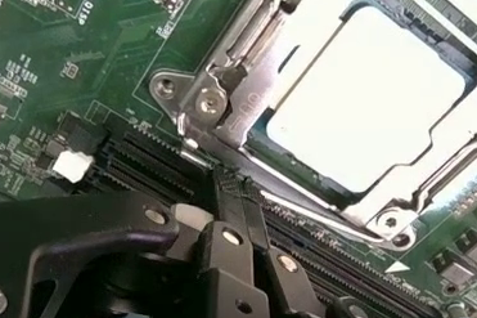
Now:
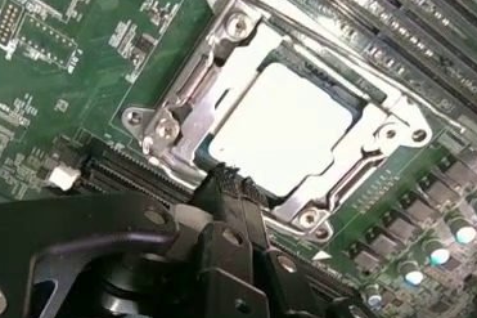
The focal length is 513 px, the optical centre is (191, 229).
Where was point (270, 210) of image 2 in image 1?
[340, 210]
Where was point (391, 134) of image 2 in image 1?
out of view
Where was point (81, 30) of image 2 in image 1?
out of view
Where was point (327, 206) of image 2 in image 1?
[414, 205]
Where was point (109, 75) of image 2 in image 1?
[135, 27]
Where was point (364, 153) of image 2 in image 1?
[472, 136]
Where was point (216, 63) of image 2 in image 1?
[284, 9]
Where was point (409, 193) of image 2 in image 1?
out of view
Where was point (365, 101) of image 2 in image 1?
out of view
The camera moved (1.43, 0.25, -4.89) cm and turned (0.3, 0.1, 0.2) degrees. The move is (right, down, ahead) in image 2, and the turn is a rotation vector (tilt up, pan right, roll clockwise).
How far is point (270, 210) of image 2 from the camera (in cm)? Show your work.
Match in image 1: (340, 210)
Lens distortion: small
With the camera's turn undone = (340, 210) rotated by (-0.3, -0.1, -0.2) degrees = (339, 212)
Parallax in x = 339 − 270 = 69 px
Pixels from centre = 339 − 191 = 148 px
Depth = (focal length × move right − pixels from centre × move ahead) ÷ parallax = (513 × 1.43 − 148 × (-4.89)) ÷ 69 = (733.59 − (-723.72)) ÷ 69 = 1457.31 ÷ 69 = 21.1 cm
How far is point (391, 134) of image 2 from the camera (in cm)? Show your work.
Match in image 1: out of view, so can't triangulate
Depth by eye ≈ 19.0 cm
